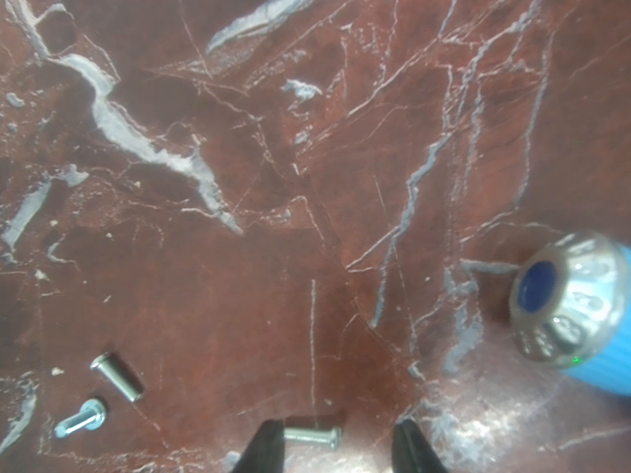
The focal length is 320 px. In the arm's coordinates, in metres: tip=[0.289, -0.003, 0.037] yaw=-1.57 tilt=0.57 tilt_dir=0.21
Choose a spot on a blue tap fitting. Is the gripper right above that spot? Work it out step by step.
Blue tap fitting: pixel (610, 318)
Spot straight below the gripper: (348, 403)
Gap right in the picture: about 0.067 m
Gap up in the picture: about 0.035 m
Picture right, in the arm's axes = (cos(yaw), sin(yaw)) = (cos(-1.57), sin(-1.57)) = (0.001, -1.000)
Picture up, in the arm's axes = (-sin(yaw), cos(yaw)) = (1.000, 0.001)
Move = gap right * picture right + gap up * picture up = 0.067 * (0.001, -1.000) + 0.035 * (1.000, 0.001) = (0.035, -0.067) m
Target = tip + move = (0.289, -0.003) + (0.035, -0.067) = (0.324, -0.070) m
Distance to move = sqrt(0.035^2 + (-0.067)^2) = 0.076 m
Lined up (within 0.02 m)? 0.076 >= 0.02, so no
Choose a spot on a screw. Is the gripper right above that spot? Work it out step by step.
Screw: pixel (89, 418)
Spot straight below the gripper: (348, 403)
Gap right in the picture: about -0.105 m
Gap up in the picture: about -0.010 m
Picture right, in the arm's axes = (cos(yaw), sin(yaw)) = (cos(-1.57), sin(-1.57)) = (0.001, -1.000)
Picture up, in the arm's axes = (-sin(yaw), cos(yaw)) = (1.000, 0.001)
Move = gap right * picture right + gap up * picture up = -0.105 * (0.001, -1.000) + (-0.010) * (1.000, 0.001) = (-0.010, 0.105) m
Target = tip + move = (0.289, -0.003) + (-0.010, 0.105) = (0.279, 0.102) m
Distance to move = sqrt((-0.010)^2 + 0.105^2) = 0.105 m
Lined up (within 0.02 m)? 0.105 >= 0.02, so no
